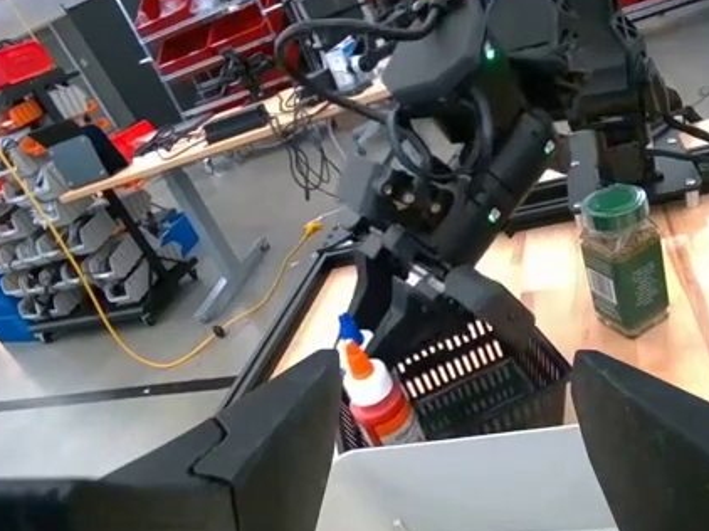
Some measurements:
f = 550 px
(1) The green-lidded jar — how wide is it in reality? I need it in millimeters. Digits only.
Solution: 51
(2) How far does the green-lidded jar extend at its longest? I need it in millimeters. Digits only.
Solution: 114
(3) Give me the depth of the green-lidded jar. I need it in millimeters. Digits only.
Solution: 372
